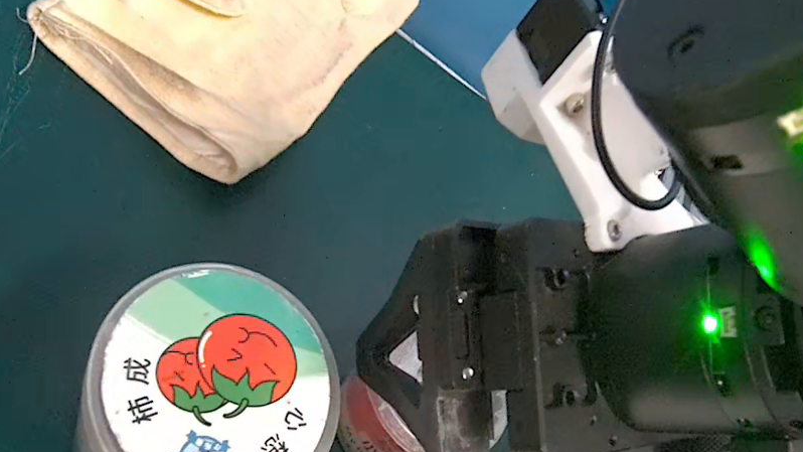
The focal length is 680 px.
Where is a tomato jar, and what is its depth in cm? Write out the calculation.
Position in the image: (209, 412)
Edge pixels: (83, 395), (334, 430)
Size in pixels = √((334 − 83)² + (430 − 395)²) = 253 px
Actual size ≈ 7.9 cm
Distance = focal length × actual size / size in pixels = 680 × 7.9 / 253 = 21.2 cm
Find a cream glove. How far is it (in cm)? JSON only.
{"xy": [229, 5], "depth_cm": 37.5}
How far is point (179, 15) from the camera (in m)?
0.36
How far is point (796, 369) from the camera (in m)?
0.16
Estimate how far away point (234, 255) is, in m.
0.34
